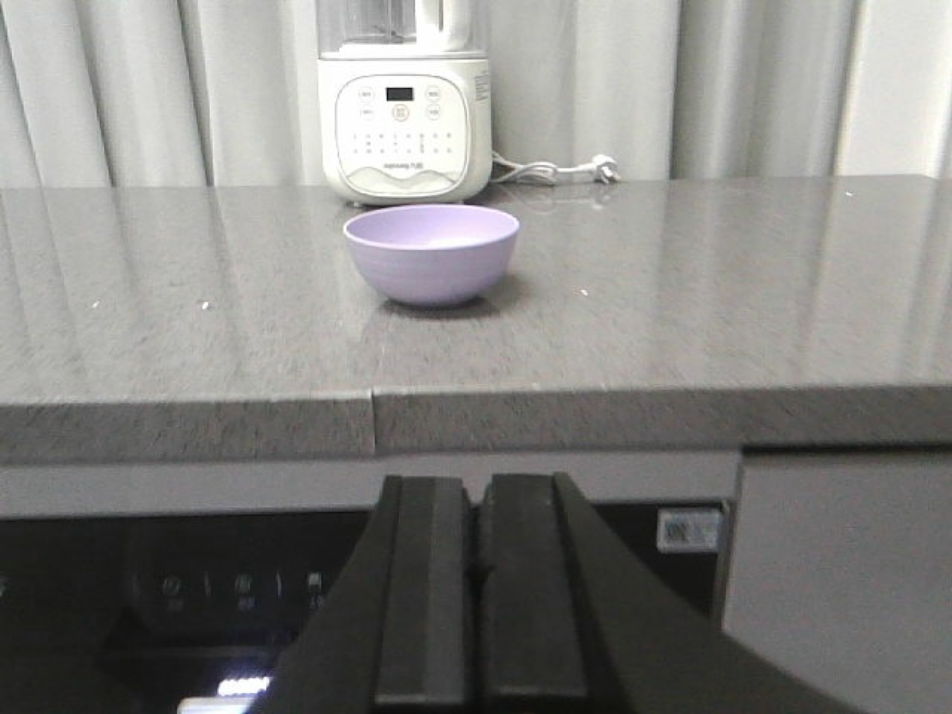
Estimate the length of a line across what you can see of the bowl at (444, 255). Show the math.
True size ≈ 11.6 cm
Opposite edges: (351, 255), (510, 255)
Size in pixels = 510 − 351 = 159 px
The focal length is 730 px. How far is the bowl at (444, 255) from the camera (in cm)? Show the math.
Depth = focal length × true size / size in pixels = 730 × 11.6 / 159 = 53.3 cm
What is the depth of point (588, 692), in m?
0.072
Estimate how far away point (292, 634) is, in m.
0.511
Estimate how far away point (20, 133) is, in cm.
100.2
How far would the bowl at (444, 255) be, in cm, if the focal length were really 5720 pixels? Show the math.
Depth = focal length × true size / size in pixels = 5720 × 11.6 / 159 = 417.3 cm
